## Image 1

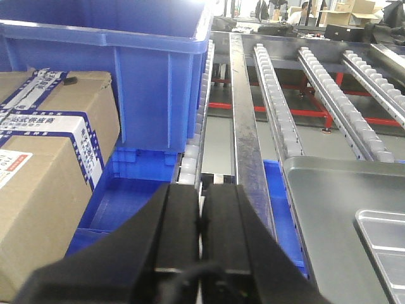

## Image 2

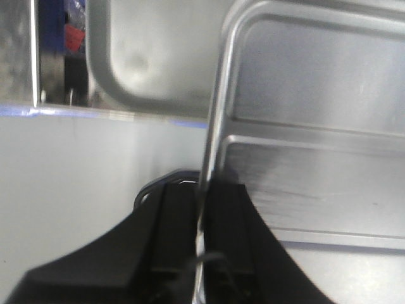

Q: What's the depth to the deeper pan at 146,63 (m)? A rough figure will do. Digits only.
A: 0.21
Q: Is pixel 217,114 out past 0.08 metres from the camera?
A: Yes
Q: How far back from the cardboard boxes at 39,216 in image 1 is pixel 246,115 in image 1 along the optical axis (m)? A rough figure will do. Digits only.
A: 0.33
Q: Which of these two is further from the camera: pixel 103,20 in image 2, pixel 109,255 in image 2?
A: pixel 103,20 in image 2
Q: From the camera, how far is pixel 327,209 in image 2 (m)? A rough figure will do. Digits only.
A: 0.13
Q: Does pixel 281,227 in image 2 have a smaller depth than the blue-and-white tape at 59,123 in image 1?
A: Yes
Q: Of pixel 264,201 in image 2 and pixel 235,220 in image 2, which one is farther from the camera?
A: pixel 264,201 in image 2
